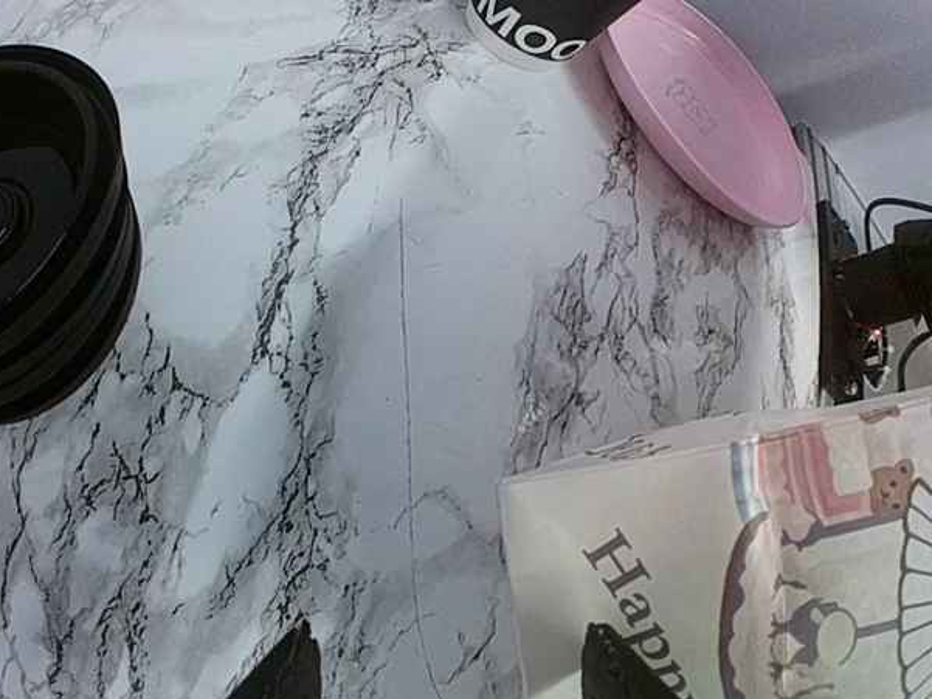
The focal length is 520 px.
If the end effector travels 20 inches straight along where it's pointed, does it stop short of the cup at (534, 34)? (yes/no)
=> no
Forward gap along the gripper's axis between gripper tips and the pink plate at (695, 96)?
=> about 12 inches
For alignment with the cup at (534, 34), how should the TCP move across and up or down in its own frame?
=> right: 2 inches, up: 6 inches
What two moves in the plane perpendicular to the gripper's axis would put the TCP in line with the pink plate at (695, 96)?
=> right: 7 inches, up: 6 inches
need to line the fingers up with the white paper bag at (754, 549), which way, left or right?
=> right
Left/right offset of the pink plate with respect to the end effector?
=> right: 7 inches
